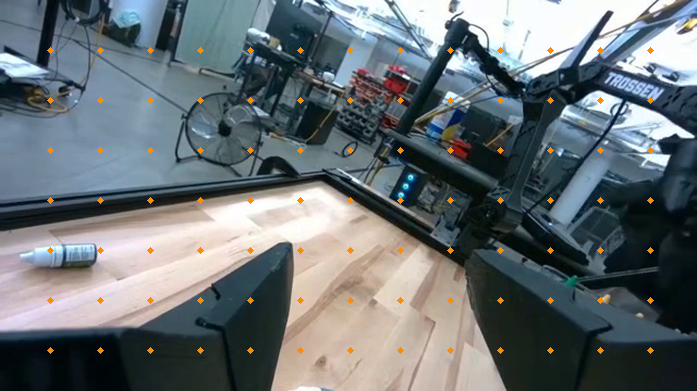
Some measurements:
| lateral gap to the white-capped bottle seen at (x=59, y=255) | left: 256 millimetres |
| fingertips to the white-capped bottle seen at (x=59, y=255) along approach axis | 162 millimetres |
